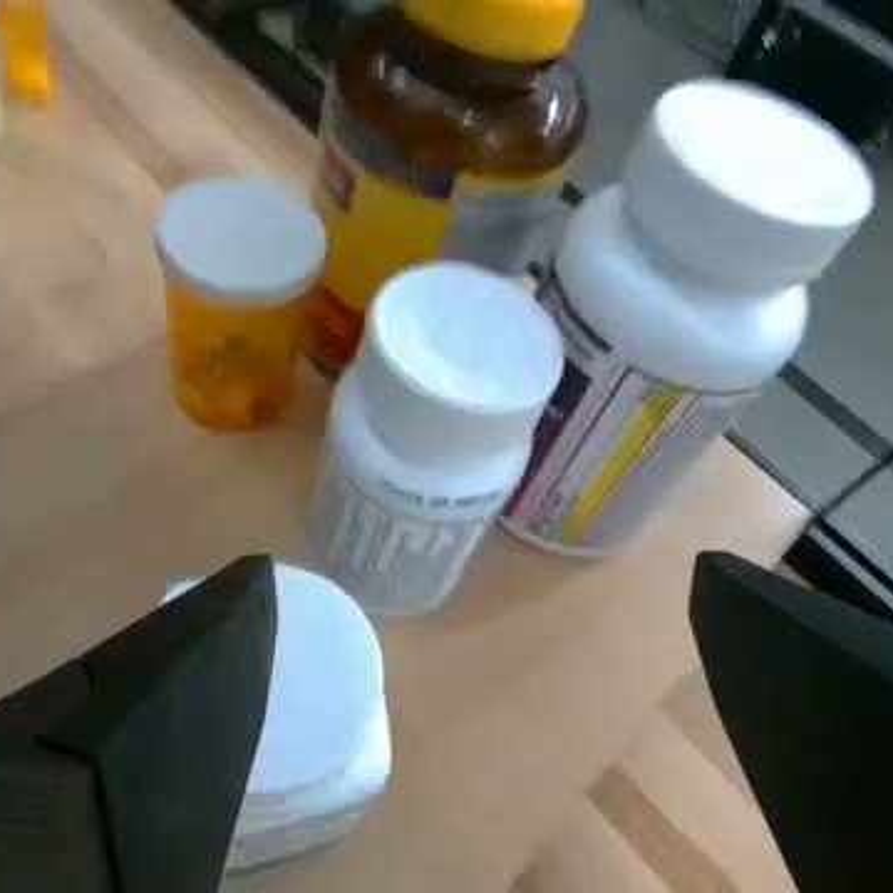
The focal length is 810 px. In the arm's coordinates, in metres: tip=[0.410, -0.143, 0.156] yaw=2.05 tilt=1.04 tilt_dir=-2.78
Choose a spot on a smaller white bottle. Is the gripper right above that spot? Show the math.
Smaller white bottle: at (432, 427)
Where the gripper would land: (367, 811)
Offset right in the image ≈ -0.001 m
Offset up in the image ≈ 0.057 m
Image right, in the arm's axes = (cos(yaw), sin(yaw)) = (cos(2.05), sin(2.05)) = (-0.461, 0.887)
Image up, in the arm's axes = (-sin(yaw), cos(yaw)) = (-0.887, -0.461)
Move = offset right × image right + offset up × image up = -0.001 × (-0.461, 0.887) + 0.057 × (-0.887, -0.461) = (-0.050, -0.027) m
Goal = tip + move = (0.410, -0.143) + (-0.050, -0.027) = (0.360, -0.170) m
Distance to move = √((-0.050)² + (-0.027)²) = 0.057 m
Lined up (within 0.02 m)? 0.057 ≥ 0.02, so no
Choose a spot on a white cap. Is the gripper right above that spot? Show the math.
White cap: at (231, 298)
Where the gripper would land: (367, 811)
Offset right in the image ≈ -0.049 m
Offset up in the image ≈ 0.105 m
Image right, in the arm's axes = (cos(yaw), sin(yaw)) = (cos(2.05), sin(2.05)) = (-0.461, 0.887)
Image up, in the arm's axes = (-sin(yaw), cos(yaw)) = (-0.887, -0.461)
Move = offset right × image right + offset up × image up = -0.049 × (-0.461, 0.887) + 0.105 × (-0.887, -0.461) = (-0.071, -0.092) m
Goal = tip + move = (0.410, -0.143) + (-0.071, -0.092) = (0.339, -0.235) m
Distance to move = √((-0.071)² + (-0.092)²) = 0.116 m
Lined up (within 0.02 m)? 0.116 ≥ 0.02, so no
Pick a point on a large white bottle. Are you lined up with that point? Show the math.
Large white bottle: at (683, 293)
Where the gripper would land: (367, 811)
Offset right in the image ≈ 0.053 m
Offset up in the image ≈ 0.087 m
Image right, in the arm's axes = (cos(yaw), sin(yaw)) = (cos(2.05), sin(2.05)) = (-0.461, 0.887)
Image up, in the arm's axes = (-sin(yaw), cos(yaw)) = (-0.887, -0.461)
Move = offset right × image right + offset up × image up = 0.053 × (-0.461, 0.887) + 0.087 × (-0.887, -0.461) = (-0.102, 0.007) m
Goal = tip + move = (0.410, -0.143) + (-0.102, 0.007) = (0.308, -0.136) m
Distance to move = √((-0.102)² + 0.007²) = 0.102 m
Lined up (within 0.02 m)? 0.102 ≥ 0.02, so no
